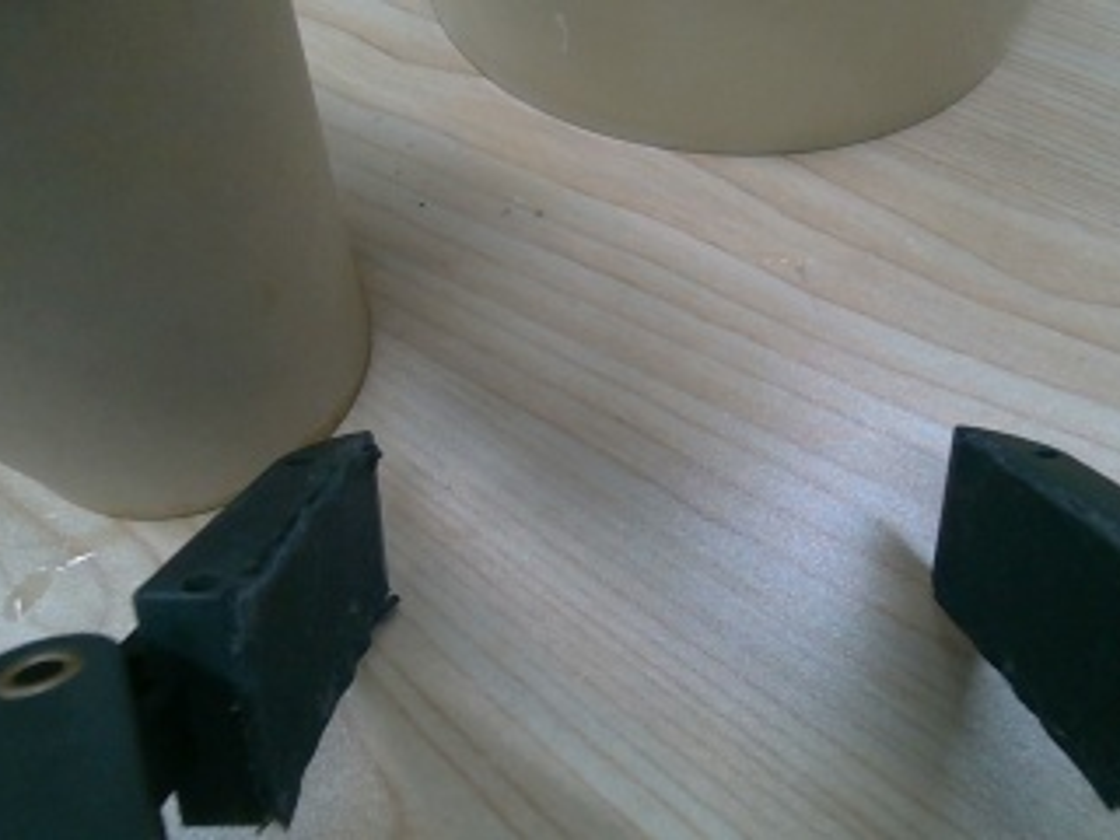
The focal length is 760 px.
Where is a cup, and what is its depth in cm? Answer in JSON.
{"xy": [743, 78], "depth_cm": 13.3}
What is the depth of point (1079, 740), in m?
0.068
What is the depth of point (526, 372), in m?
0.120
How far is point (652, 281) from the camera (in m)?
0.129
